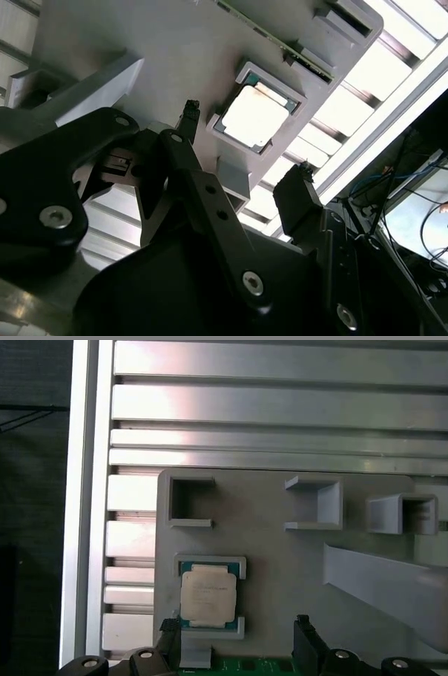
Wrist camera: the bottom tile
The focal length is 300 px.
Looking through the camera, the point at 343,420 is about 10 inches away.
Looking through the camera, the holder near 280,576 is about 10 inches away.
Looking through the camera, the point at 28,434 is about 44 inches away.
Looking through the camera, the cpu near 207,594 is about 9 inches away.
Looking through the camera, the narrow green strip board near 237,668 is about 9 inches away.
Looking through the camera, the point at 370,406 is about 10 inches away.
